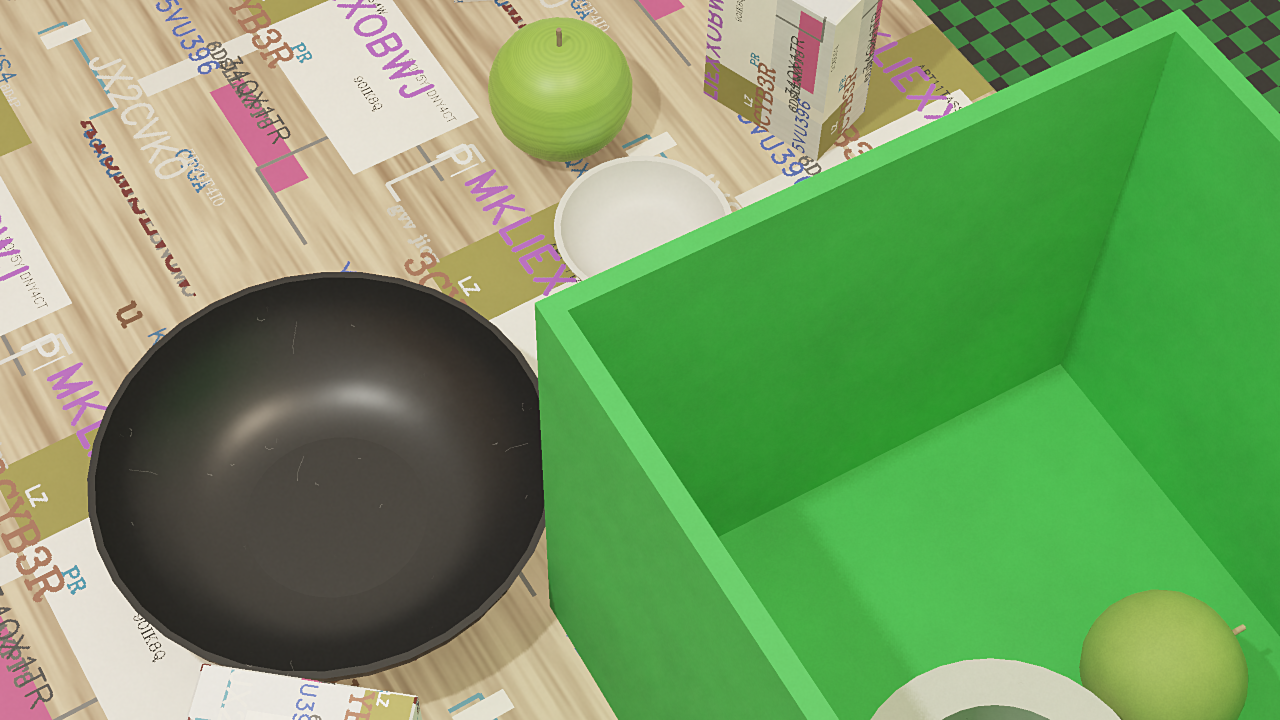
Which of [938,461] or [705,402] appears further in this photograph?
[938,461]

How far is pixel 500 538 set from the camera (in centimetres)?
83.2

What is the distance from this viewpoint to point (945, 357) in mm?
831

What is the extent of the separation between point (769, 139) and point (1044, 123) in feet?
0.87

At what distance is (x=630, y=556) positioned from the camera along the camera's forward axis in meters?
0.68

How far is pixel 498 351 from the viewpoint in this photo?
0.85 m

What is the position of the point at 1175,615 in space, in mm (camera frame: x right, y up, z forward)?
(201, -96, 765)

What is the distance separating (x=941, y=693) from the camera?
763mm

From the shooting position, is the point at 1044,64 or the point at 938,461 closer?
the point at 938,461

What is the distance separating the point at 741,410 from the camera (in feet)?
2.53

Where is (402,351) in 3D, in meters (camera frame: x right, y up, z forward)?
(-0.102, 0.004, 0.877)

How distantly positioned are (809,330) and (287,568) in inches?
9.69

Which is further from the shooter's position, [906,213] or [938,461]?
[938,461]

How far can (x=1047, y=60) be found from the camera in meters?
2.03

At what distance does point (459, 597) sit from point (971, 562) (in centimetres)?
21.2

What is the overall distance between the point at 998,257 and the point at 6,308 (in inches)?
17.35

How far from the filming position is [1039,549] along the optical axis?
85.0 cm
